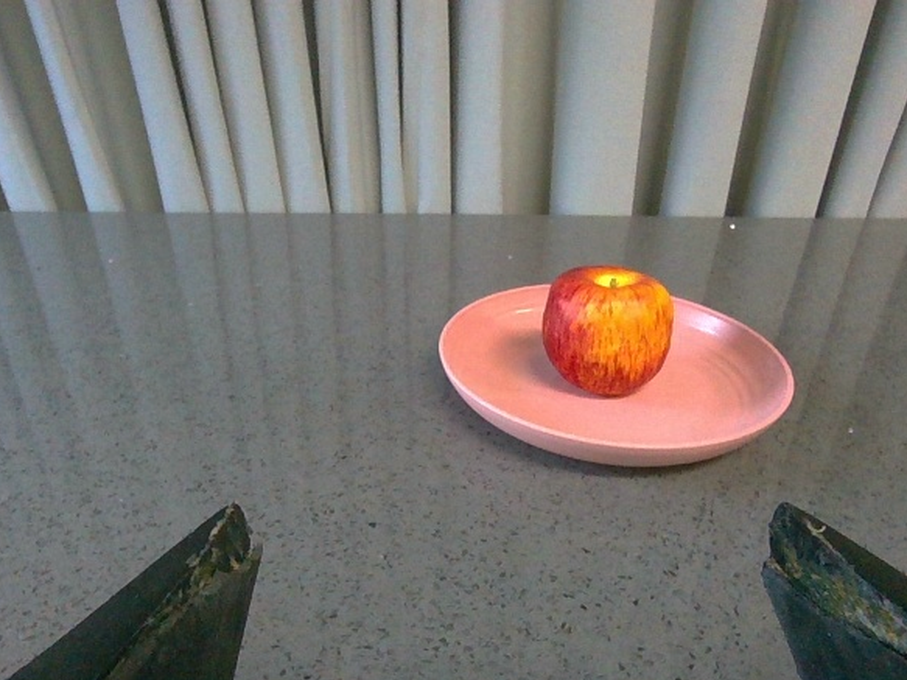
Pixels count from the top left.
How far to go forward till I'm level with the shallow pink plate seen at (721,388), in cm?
22.8 centimetres.
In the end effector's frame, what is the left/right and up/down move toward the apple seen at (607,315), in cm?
Right: 7.6 centimetres / down: 6.0 centimetres.
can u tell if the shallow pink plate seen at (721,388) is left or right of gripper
Right.
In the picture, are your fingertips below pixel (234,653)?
No.
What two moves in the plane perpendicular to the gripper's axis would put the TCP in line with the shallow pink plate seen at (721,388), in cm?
Right: 15.1 centimetres / down: 11.1 centimetres.
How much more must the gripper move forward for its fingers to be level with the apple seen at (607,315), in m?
0.215 metres.
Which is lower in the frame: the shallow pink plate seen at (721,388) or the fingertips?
The fingertips.
